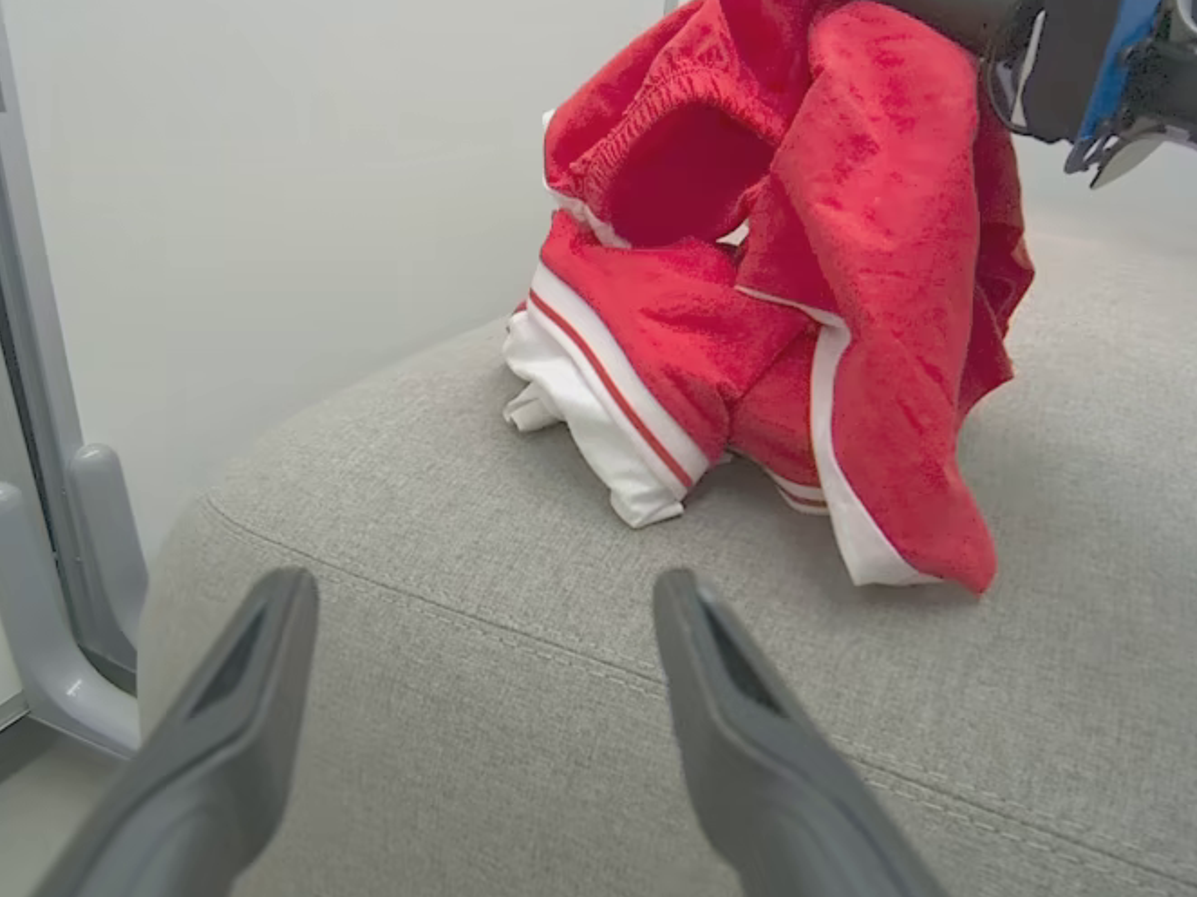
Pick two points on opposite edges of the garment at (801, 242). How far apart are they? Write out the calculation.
True span ≈ 17.7 cm
Edge pixels: (558, 212), (1031, 272)
Span in the image = √((1031 - 558)² + (272 - 212)²) = 477 px
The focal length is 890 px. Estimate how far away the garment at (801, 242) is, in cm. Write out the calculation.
Depth = focal length × true span / span in the image = 890 × 17.7 / 477 = 33.0 cm
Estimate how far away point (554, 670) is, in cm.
29.4
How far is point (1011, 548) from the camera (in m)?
0.300
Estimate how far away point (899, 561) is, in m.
0.260
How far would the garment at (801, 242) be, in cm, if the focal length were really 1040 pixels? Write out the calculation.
Depth = focal length × true span / span in the image = 1040 × 17.7 / 477 = 38.6 cm
